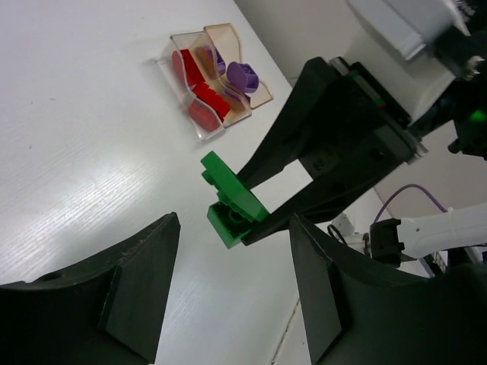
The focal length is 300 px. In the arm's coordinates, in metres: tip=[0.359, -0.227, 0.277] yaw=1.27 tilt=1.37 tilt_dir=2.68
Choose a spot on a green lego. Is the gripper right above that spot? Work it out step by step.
Green lego: pixel (239, 211)
Going straight down, the gripper lands at: (93, 279)
Error right in the image ≈ 0.026 m
Error up in the image ≈ 0.018 m
Image right, in the arm's axes = (cos(yaw), sin(yaw)) = (cos(1.27), sin(1.27)) = (0.296, 0.955)
Image up, in the arm's axes = (-sin(yaw), cos(yaw)) = (-0.955, 0.296)
Move = error right × image right + error up × image up = 0.026 × (0.296, 0.955) + 0.018 × (-0.955, 0.296) = (-0.009, 0.030) m
Goal = tip + move = (0.359, -0.227) + (-0.009, 0.030) = (0.350, -0.197) m
Distance to move = √((-0.009)² + 0.030²) = 0.031 m
Lined up (within 0.02 m)? 0.031 ≥ 0.02, so no
